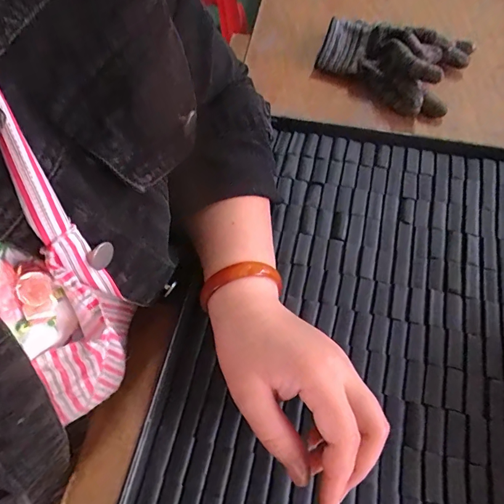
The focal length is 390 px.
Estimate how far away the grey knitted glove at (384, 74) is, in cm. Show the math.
Opposite edges: (330, 21), (468, 64)
Real size ≈ 16.8 cm
Size in the image = sqrt((468 - 330)^2 + (64 - 21)^2) = 145 px
Depth = focal length * real size / size in the image = 390 * 16.8 / 145 = 45.2 cm
